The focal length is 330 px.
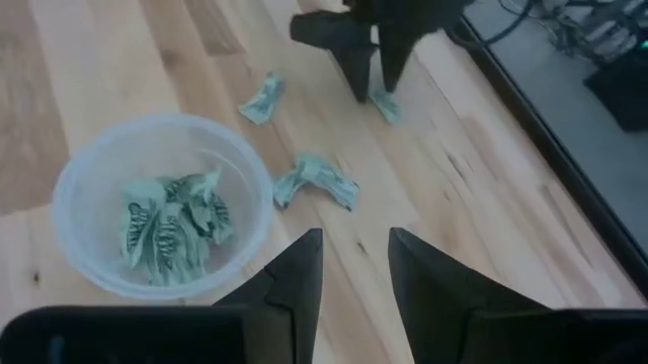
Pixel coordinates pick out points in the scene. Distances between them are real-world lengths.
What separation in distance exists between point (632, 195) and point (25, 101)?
8.776ft

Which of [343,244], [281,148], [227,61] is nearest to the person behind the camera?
[343,244]

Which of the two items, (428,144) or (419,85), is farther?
(419,85)

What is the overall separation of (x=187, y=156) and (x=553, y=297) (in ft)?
1.217

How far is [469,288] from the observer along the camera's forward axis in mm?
66

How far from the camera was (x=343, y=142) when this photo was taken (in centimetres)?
33.5

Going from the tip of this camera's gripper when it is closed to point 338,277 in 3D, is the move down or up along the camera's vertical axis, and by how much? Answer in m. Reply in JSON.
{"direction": "down", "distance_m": 0.059}

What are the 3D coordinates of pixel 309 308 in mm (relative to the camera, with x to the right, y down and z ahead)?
(-4, 28, 75)

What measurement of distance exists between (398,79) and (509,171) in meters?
0.175

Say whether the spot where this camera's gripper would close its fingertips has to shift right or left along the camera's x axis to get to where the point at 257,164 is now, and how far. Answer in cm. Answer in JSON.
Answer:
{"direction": "left", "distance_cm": 5.2}

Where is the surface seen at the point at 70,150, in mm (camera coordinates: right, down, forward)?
(-196, -27, 250)

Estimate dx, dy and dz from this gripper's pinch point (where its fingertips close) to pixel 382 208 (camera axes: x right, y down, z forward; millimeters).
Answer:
(43, 5, 206)

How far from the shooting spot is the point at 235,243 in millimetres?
248

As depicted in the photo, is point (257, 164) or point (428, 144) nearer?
point (257, 164)

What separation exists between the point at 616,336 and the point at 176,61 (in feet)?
1.166

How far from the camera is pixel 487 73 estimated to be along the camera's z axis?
459 mm

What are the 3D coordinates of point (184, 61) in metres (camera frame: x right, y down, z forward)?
(-0.137, -0.120, 0.317)

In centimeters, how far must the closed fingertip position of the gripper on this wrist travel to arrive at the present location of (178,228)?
15.3

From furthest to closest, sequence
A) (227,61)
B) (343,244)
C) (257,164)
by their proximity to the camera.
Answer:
1. (227,61)
2. (343,244)
3. (257,164)

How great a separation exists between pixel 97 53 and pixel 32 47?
0.046 metres

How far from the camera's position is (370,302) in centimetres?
27.2

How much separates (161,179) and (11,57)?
0.179 m

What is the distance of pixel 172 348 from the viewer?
0.120 feet

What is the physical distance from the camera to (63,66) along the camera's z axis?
277 millimetres

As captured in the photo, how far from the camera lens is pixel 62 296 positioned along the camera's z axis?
0.692 feet

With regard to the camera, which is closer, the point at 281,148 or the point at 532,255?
the point at 281,148

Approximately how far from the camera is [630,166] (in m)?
2.073
